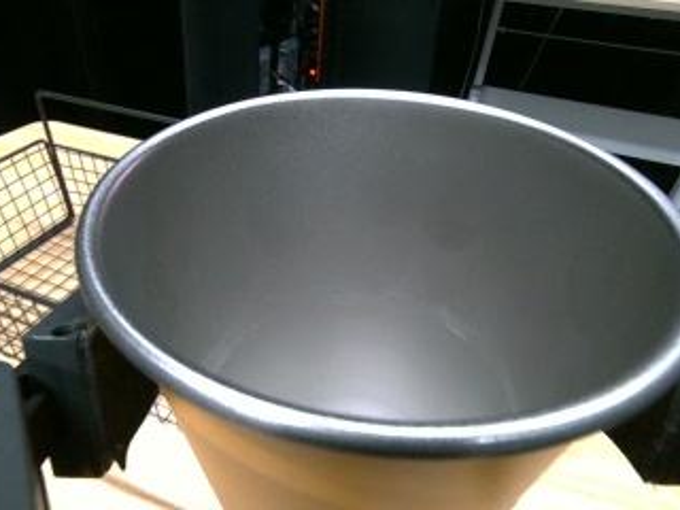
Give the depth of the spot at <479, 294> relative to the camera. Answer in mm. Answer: ~114 millimetres.
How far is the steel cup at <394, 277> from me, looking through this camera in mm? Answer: ~131 millimetres.
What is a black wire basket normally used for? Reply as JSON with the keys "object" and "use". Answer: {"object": "black wire basket", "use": "holding and storing items"}
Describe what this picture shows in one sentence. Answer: A gripper holds an empty, round metal container with a dark grey inside and a shiny rim, with a black wire basket on a light wooden surface behind it.
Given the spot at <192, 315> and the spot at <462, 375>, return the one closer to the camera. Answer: The spot at <192, 315>.
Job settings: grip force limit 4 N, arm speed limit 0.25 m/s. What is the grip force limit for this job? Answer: 4 N
